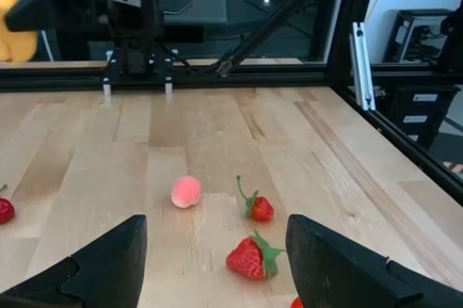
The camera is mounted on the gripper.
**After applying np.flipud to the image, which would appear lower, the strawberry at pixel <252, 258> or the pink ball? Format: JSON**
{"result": "the pink ball"}

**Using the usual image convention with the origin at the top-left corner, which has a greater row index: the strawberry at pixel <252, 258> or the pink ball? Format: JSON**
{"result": "the strawberry"}

